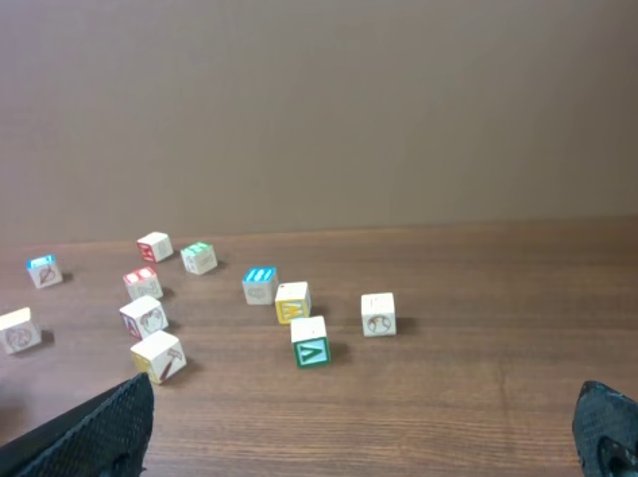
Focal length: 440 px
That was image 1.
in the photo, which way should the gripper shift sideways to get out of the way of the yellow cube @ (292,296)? right
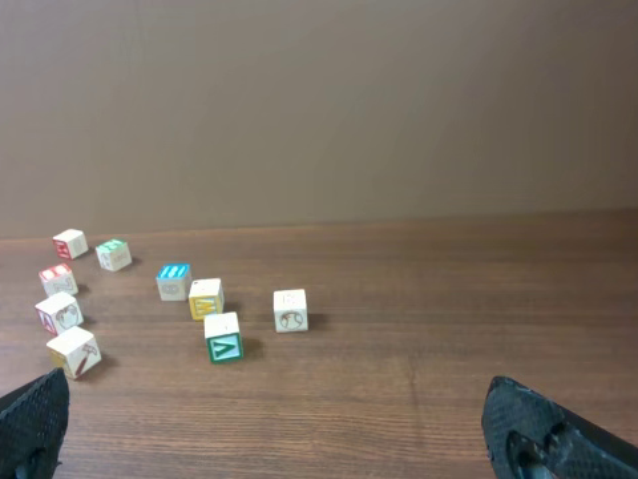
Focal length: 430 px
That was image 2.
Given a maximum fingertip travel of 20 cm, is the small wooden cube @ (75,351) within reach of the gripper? no
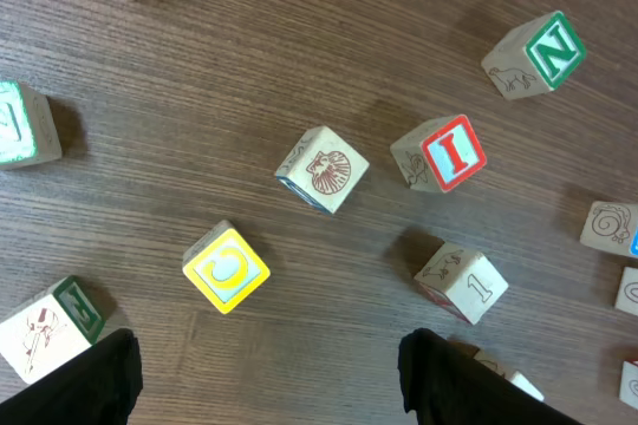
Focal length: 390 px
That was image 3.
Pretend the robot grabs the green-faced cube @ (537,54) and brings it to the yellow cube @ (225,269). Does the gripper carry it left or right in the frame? left
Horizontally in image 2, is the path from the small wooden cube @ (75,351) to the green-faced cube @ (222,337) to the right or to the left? right
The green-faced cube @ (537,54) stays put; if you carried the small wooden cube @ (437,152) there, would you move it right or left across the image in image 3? right
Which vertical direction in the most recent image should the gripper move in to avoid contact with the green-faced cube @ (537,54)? down
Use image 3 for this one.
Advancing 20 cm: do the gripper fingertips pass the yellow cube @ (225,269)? yes
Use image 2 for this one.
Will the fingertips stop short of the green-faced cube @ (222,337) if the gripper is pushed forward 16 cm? yes
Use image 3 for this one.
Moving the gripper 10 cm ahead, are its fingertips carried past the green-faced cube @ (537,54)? no
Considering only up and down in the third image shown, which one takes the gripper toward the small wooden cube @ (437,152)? up
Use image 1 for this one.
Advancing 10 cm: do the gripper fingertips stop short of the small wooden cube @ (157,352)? yes
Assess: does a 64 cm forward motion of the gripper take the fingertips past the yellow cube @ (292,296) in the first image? yes
